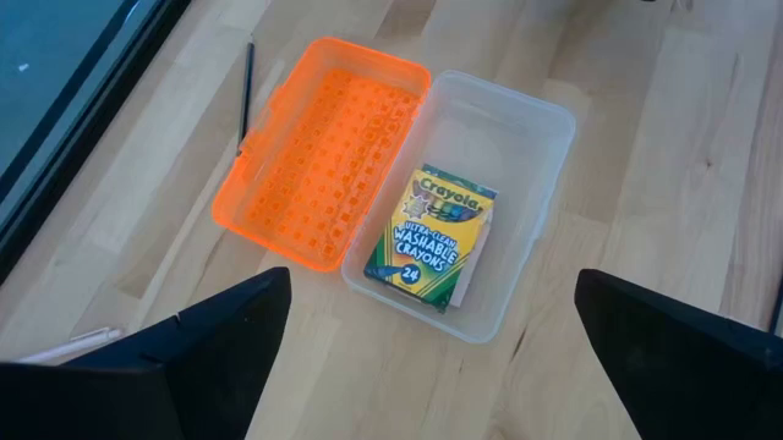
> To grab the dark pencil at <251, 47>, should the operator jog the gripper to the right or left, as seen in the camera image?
left
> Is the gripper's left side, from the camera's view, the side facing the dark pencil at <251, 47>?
yes
